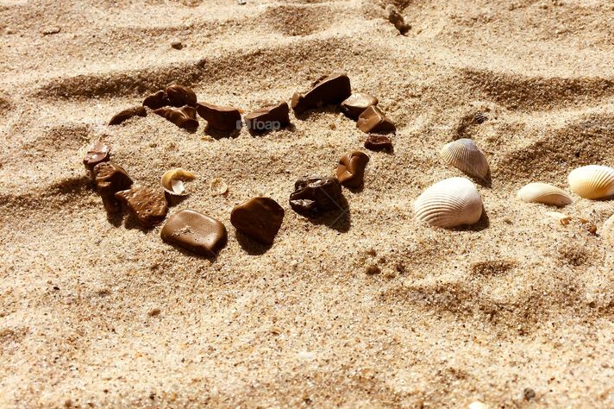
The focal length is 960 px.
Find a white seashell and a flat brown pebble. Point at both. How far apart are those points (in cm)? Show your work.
White seashell: pixel (449, 204), depth: about 38.7 cm
Flat brown pebble: pixel (195, 233), depth: about 38.1 cm
Difference in the image plane: about 10.2 cm
Depth difference = 38.7 - 38.1 = 0.6 cm
Straight-line distance = sqrt(difference in the image plane^2 + depth difference^2) = sqrt(10.2^2 + 0.6^2) = 10.2 cm
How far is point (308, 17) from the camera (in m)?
0.498
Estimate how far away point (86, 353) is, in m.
0.342
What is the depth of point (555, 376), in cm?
33.0
